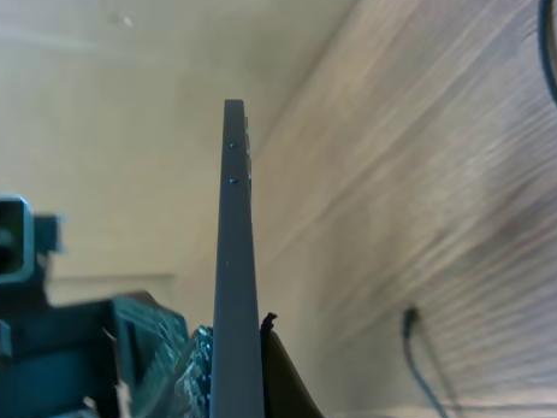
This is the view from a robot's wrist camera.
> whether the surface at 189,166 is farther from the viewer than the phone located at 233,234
Yes
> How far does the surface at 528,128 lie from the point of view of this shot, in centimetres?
27.0cm
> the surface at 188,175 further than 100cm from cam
No
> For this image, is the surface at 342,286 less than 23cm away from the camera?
No
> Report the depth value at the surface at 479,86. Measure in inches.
11.8in
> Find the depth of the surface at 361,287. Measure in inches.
16.0in
